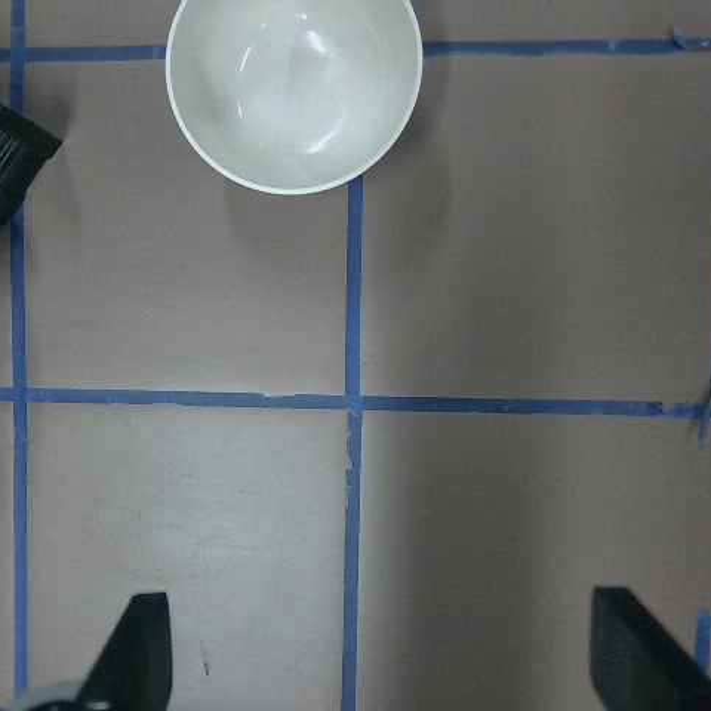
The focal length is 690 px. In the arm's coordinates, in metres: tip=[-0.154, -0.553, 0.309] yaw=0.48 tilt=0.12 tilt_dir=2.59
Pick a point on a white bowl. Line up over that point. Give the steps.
White bowl: at (294, 92)
Where the gripper would land: (374, 438)
Gap right in the image ≈ -0.049 m
Gap up in the image ≈ 0.233 m
Image right, in the arm's axes = (cos(yaw), sin(yaw)) = (cos(0.48), sin(0.48)) = (0.887, 0.462)
Image up, in the arm's axes = (-sin(yaw), cos(yaw)) = (-0.462, 0.887)
Move = gap right × image right + gap up × image up = -0.049 × (0.887, 0.462) + 0.233 × (-0.462, 0.887) = (-0.151, 0.184) m
Goal = tip + move = (-0.154, -0.553) + (-0.151, 0.184) = (-0.305, -0.369) m
Length of the move = √((-0.151)² + 0.184²) = 0.238 m
Lined up to begin with (within 0.02 m)? 0.238 ≥ 0.02, so no
